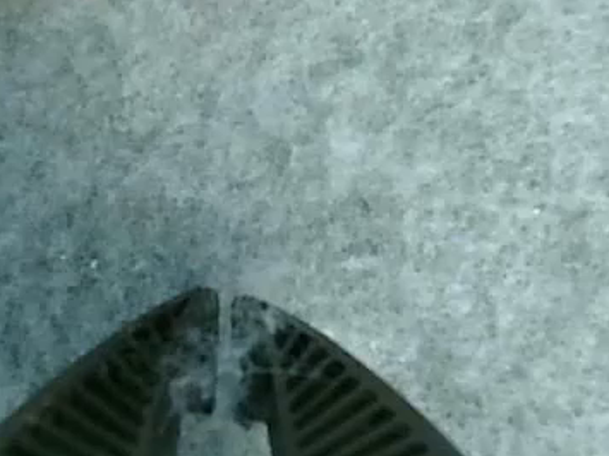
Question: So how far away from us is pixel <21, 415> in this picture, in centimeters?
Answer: Roughly 9.4 centimeters

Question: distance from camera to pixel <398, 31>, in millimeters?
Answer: Roughly 141 millimeters

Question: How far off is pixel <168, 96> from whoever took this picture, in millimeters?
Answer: Roughly 142 millimeters

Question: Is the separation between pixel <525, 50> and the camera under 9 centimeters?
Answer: No

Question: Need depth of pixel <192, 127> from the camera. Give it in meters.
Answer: Roughly 0.142 meters

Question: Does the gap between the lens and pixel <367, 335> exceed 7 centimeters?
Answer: Yes

